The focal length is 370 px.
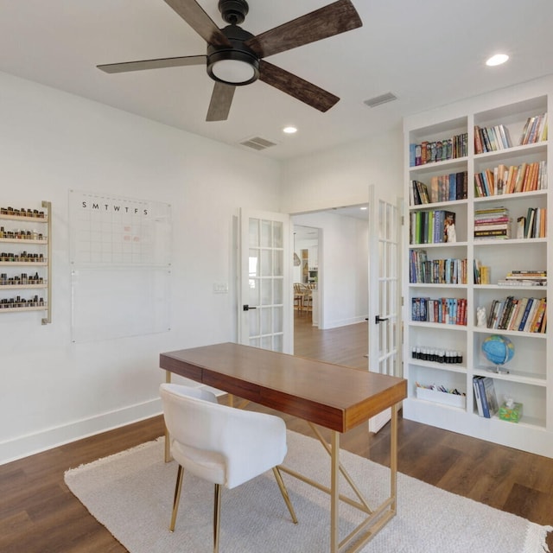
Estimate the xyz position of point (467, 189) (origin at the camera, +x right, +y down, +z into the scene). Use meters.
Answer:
(1.56, -0.71, 3.04)

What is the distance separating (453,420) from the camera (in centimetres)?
311

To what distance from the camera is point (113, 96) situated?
2945mm

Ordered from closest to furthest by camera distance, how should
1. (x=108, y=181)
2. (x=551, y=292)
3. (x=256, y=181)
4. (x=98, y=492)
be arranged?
(x=98, y=492), (x=551, y=292), (x=108, y=181), (x=256, y=181)

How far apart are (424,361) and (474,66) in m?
2.31

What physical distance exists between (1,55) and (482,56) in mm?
3077

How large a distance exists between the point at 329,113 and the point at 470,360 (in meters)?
2.39

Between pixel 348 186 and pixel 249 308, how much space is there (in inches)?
67.0

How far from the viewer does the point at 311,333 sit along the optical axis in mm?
7762

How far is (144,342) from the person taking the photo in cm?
339

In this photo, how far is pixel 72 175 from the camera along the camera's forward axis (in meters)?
2.94

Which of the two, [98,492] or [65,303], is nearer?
[98,492]

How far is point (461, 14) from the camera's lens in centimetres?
199

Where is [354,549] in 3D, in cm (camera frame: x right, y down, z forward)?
(36, 126, 173)

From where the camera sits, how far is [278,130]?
3631 mm

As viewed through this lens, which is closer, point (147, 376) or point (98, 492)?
point (98, 492)

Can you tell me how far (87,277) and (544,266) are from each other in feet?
11.8

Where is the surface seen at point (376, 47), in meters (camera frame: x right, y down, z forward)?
(0.61, -1.40, 2.28)

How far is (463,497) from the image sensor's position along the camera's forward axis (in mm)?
2176

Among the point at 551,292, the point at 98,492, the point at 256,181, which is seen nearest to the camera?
the point at 98,492

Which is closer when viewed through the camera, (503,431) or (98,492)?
(98,492)

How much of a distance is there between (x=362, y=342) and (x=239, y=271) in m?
3.61

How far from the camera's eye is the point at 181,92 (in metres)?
2.85
